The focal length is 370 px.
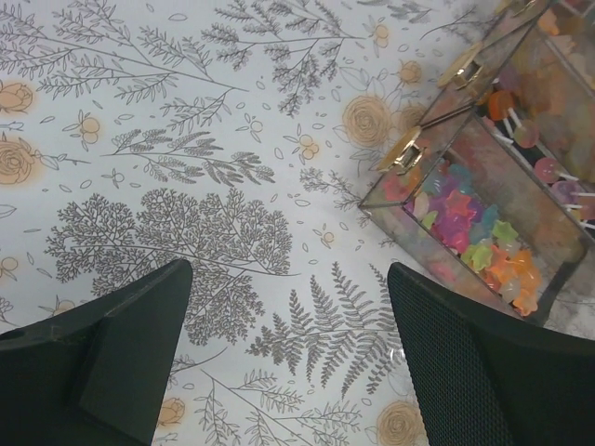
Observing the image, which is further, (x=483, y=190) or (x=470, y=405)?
(x=483, y=190)

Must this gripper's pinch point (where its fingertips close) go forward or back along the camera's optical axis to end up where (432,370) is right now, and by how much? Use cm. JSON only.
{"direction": "back", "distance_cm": 4.7}

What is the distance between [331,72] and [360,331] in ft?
0.64

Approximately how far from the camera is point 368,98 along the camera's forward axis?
0.905 feet

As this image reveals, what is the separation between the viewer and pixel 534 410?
6.1cm

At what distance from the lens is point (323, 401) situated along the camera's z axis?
267 millimetres

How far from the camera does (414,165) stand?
23.3cm

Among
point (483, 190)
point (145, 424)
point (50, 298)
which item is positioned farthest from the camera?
point (483, 190)

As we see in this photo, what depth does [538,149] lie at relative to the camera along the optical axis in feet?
1.04

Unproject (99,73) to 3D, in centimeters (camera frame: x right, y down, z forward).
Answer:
(-12.2, -9.8, 23.1)

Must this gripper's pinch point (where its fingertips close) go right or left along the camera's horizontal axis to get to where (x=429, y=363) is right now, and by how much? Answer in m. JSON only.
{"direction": "right", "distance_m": 0.042}

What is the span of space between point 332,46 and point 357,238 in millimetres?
143

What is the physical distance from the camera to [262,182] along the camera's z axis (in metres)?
0.26

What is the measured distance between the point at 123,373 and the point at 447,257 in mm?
232

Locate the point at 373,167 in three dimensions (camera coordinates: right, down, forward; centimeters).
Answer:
(6.3, -4.5, 27.7)

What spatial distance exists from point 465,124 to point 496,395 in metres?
0.19

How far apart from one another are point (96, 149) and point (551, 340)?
0.25m

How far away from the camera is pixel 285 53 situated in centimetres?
26.0

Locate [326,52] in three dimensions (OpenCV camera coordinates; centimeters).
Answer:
(2.7, -12.8, 26.8)

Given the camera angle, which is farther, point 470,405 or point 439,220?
point 439,220

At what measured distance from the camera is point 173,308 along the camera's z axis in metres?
0.13

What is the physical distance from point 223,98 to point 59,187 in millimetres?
120

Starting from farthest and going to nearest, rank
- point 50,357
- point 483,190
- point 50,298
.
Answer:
point 483,190 → point 50,298 → point 50,357

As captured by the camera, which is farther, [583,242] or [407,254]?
[583,242]

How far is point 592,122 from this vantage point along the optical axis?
1.029ft

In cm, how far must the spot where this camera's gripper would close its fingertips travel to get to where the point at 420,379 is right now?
6.3

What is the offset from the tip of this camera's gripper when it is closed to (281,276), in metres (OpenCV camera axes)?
(-0.005, 0.018, 0.110)
